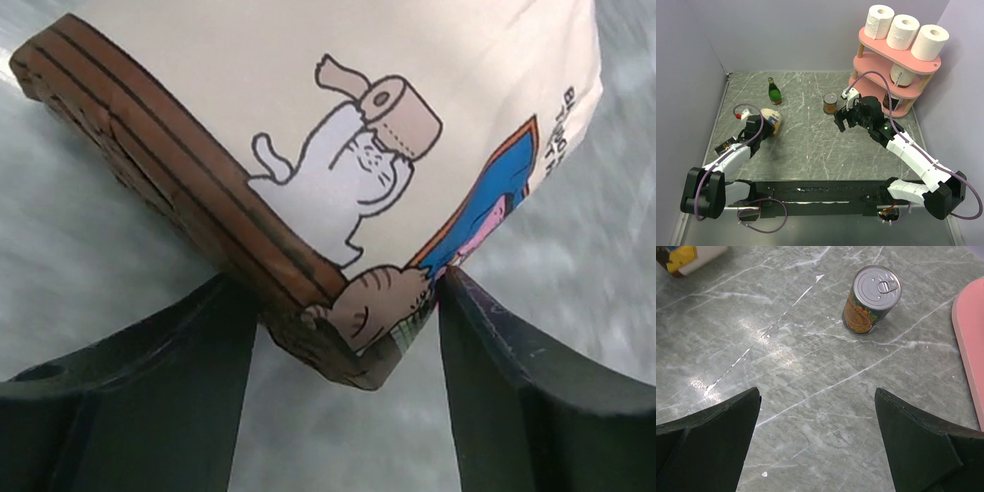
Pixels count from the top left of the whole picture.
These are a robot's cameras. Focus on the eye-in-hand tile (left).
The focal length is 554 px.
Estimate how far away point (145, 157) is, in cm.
9.3
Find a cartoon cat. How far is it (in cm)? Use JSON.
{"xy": [322, 190], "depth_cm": 9.6}
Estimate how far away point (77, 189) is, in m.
0.17
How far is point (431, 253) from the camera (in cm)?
11.1
